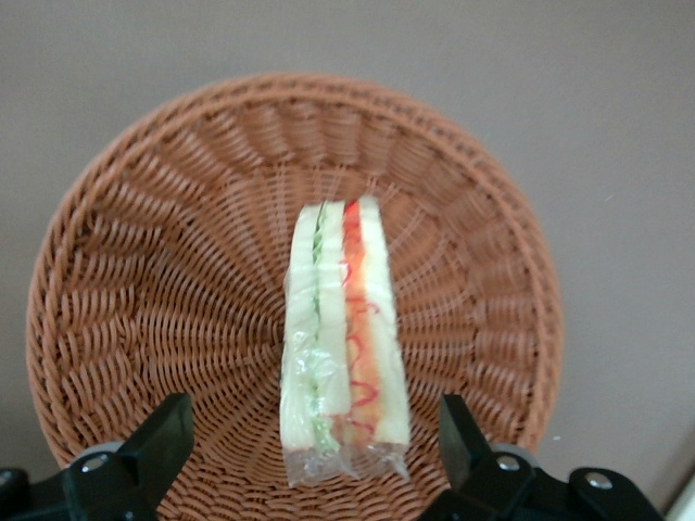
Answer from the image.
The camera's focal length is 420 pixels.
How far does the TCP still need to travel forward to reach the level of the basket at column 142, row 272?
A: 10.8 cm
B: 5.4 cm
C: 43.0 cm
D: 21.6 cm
A: 10.8 cm

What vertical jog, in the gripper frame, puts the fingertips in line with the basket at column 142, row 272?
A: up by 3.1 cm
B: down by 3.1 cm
A: up by 3.1 cm

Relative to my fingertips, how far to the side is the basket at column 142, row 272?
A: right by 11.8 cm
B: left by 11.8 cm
B: left by 11.8 cm

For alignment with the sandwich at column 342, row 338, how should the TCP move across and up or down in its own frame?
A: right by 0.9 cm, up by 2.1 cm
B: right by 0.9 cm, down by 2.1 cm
A: right by 0.9 cm, up by 2.1 cm

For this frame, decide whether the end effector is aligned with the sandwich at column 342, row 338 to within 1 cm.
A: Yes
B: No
B: No

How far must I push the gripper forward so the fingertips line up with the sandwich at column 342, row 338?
1.4 cm

